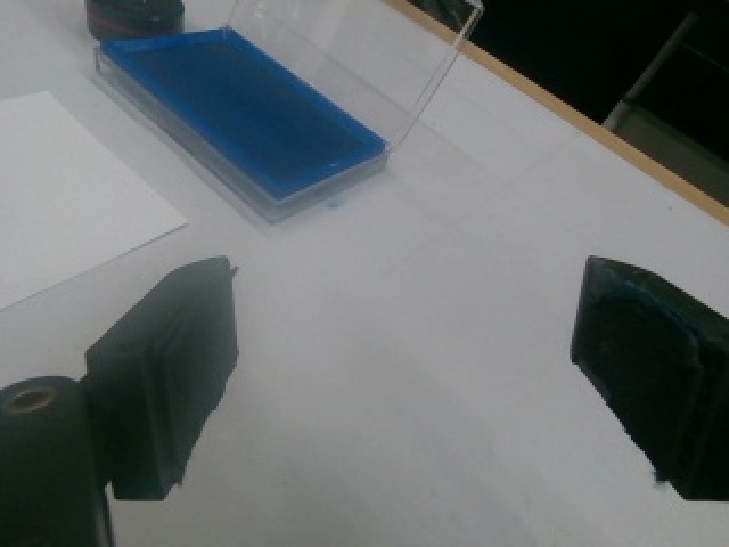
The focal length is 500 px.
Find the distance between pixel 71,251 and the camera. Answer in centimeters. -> That's 18 cm.
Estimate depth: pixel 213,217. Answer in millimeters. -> Approximately 215 mm.
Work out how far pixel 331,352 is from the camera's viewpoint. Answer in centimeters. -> Looks like 19 cm.
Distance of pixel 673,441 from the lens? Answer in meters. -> About 0.07 m.
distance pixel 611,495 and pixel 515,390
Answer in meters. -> My estimate is 0.05 m.
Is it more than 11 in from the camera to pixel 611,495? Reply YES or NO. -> NO.
